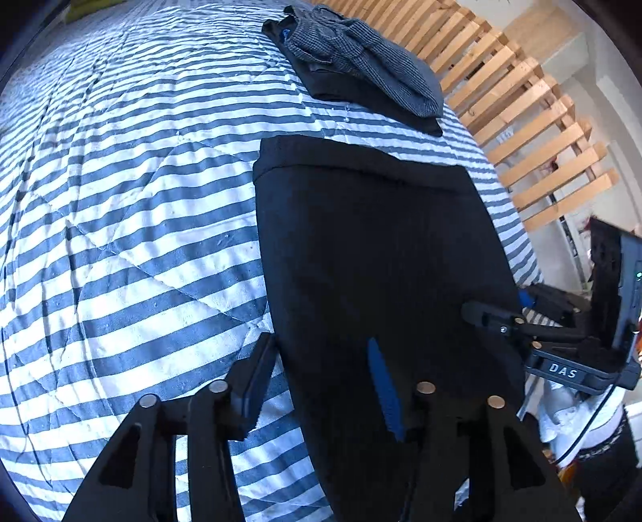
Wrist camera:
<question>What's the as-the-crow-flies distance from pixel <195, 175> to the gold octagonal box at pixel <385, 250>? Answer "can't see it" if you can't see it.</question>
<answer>can't see it</answer>
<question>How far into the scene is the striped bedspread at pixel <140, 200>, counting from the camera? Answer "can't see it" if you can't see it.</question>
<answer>4.6 in</answer>
